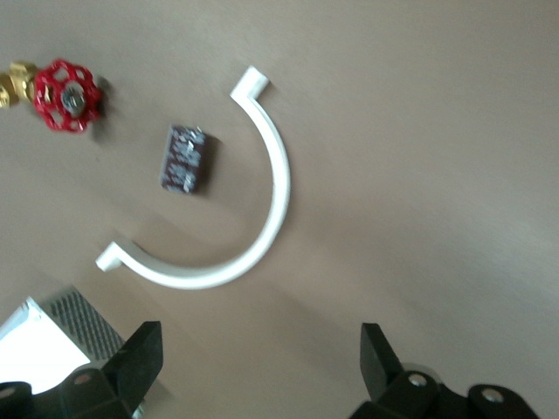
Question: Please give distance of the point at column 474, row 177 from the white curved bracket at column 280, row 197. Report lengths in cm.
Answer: About 13.9 centimetres

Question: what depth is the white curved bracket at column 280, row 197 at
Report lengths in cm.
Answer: About 24.2 centimetres

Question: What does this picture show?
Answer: A few hardware items, including a valve with a round handle, a curved white piece and a small dark cylinder, lie on a plain surface with black gripper fingers at the bottom edge.

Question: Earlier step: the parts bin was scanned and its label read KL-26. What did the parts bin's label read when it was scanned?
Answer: The parts bin's label read KL-26.

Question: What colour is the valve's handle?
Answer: Red

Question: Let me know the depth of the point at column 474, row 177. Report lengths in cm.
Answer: About 23.9 centimetres

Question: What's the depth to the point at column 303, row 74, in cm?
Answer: About 24.3 centimetres

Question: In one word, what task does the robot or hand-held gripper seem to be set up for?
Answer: Grasping

